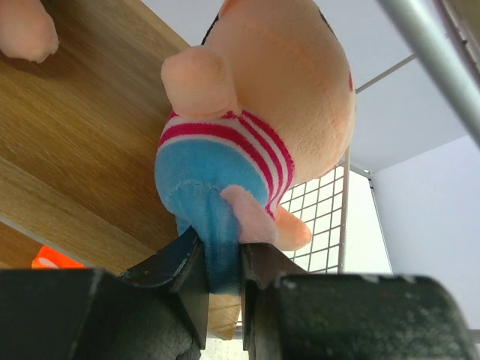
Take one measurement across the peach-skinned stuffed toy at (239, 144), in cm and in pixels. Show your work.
Physical span ≈ 8.2 cm
Endpoints: (161, 139), (343, 151)
Span in the image = √((343 − 161)² + (151 − 139)²) = 182 px
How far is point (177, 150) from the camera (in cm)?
11.3
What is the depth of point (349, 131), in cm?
13.6
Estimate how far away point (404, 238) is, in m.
0.88
